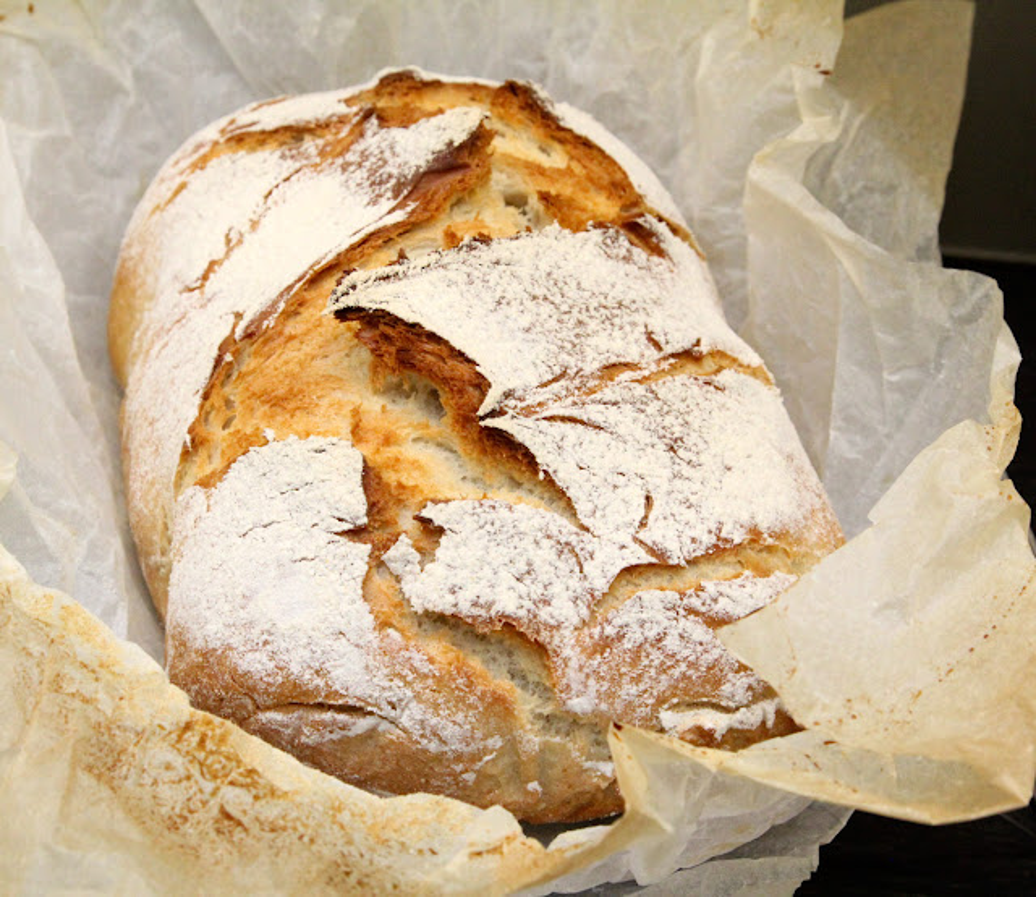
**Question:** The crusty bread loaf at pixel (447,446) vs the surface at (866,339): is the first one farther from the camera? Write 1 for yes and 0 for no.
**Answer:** 0

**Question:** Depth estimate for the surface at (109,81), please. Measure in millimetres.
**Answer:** 812mm

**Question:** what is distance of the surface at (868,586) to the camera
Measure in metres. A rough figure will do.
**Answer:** 0.57m

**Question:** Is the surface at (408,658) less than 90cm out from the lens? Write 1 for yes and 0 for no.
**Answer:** 1

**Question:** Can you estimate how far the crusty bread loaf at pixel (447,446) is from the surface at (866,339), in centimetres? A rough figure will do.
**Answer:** 19cm

